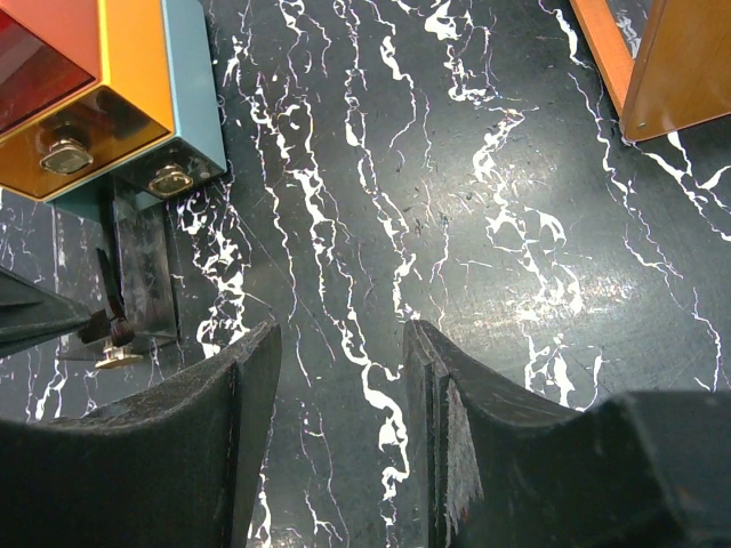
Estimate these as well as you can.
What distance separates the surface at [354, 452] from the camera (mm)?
Approx. 343mm
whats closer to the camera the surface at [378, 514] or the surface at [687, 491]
The surface at [687, 491]
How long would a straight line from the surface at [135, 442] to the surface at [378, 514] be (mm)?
Approx. 317mm
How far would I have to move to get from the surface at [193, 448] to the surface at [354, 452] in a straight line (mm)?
Approx. 291mm
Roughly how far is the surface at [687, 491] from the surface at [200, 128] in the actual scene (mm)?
Approx. 458mm
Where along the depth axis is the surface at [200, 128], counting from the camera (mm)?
Approx. 422mm
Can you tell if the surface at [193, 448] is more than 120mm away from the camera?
Nope
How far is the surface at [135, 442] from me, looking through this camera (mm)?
Approx. 51mm
